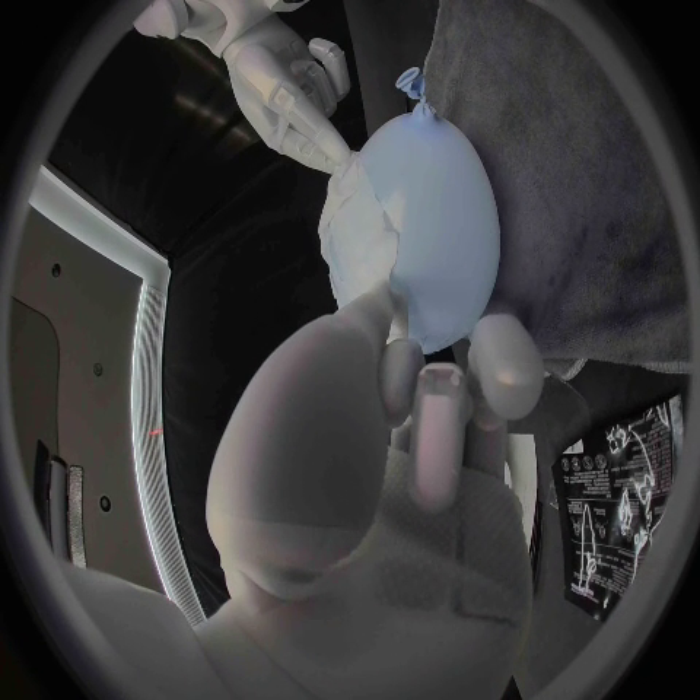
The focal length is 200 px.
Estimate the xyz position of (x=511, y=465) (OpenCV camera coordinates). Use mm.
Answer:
(214, 124, 198)

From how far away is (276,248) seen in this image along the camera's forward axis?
0.809 m

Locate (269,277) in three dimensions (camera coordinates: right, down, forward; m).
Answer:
(-0.369, -0.259, 0.804)

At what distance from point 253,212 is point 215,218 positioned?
313mm

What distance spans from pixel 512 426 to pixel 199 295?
1299 millimetres

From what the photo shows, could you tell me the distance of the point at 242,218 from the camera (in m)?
0.859

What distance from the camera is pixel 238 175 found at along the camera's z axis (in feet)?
2.595

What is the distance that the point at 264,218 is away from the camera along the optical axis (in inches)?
32.78

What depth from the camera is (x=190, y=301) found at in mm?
893

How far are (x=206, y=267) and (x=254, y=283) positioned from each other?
39.9 cm

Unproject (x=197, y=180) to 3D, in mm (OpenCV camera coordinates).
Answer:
(-825, -728, 703)

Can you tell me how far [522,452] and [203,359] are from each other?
3.859ft

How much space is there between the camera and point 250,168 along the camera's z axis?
787mm

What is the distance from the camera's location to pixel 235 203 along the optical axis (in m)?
0.876

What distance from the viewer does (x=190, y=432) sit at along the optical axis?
2.686 feet

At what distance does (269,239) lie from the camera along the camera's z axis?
0.819 meters

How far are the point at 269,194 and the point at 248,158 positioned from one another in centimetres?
20.6

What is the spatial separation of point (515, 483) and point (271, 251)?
3.251ft
